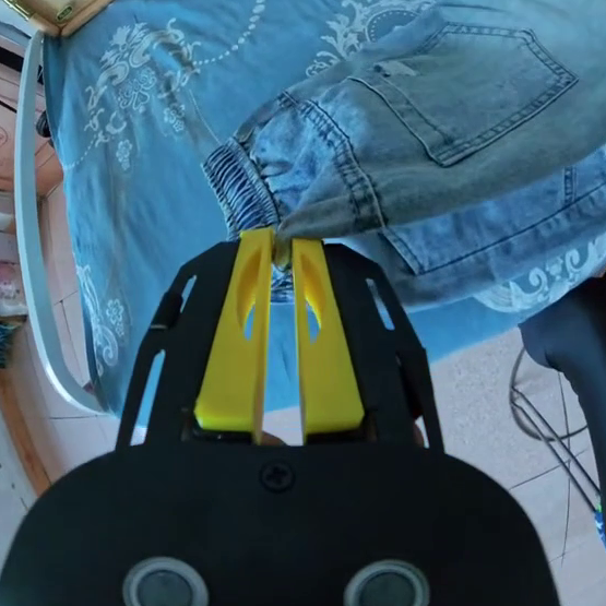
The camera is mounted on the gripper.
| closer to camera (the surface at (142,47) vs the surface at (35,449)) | The surface at (142,47). |
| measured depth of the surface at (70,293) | 164.3 centimetres. |
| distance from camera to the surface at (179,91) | 46.1 centimetres. |
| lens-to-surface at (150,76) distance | 47.9 centimetres. |
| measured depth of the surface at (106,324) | 54.6 centimetres. |
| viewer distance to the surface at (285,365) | 44.1 centimetres. |
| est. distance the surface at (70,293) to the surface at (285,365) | 190.2 centimetres. |
